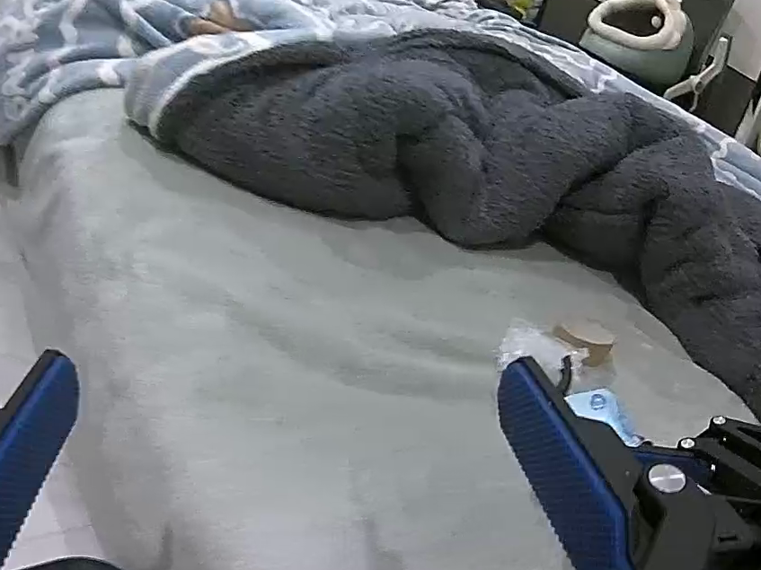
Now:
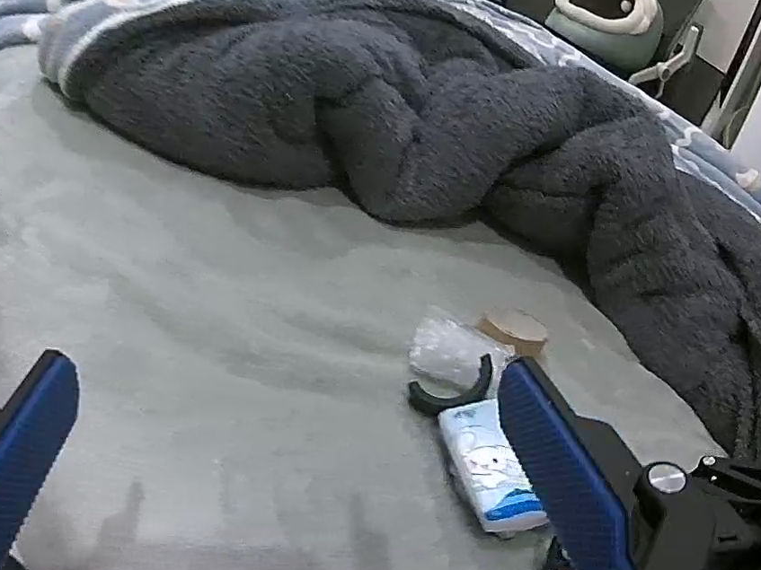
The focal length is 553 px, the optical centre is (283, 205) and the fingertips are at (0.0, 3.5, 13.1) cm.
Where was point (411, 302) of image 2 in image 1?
[495, 314]
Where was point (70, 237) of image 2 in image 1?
[181, 269]
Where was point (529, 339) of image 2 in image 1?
[599, 343]
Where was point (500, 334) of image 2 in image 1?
[574, 339]
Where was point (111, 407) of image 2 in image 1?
[241, 420]
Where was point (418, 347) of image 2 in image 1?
[505, 354]
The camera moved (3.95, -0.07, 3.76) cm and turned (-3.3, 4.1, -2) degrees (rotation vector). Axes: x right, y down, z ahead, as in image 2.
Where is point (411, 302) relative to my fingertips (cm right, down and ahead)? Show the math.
Match in image 1: (495, 314)
Lens distortion: too large to triangulate
Depth ≈ 36.6 cm
Right of the camera ≈ 8.7 cm
Down from the camera ≈ 6.6 cm
From the fingertips = (right, down, depth) - fingertips = (8.7, 6.6, 36.6) - (0.0, 3.5, 13.1) = (8.7, 3.1, 23.5) cm
Between the fingers? no
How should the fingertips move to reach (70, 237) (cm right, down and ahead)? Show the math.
Match in image 1: (181, 269)
Lens distortion: too large to triangulate
Depth ≈ 34.3 cm
Right of the camera ≈ -14.0 cm
Down from the camera ≈ 2.1 cm
From the fingertips = (right, down, depth) - fingertips = (-14.0, 2.1, 34.3) - (0.0, 3.5, 13.1) = (-14.0, -1.4, 21.2) cm
Between the fingers? no
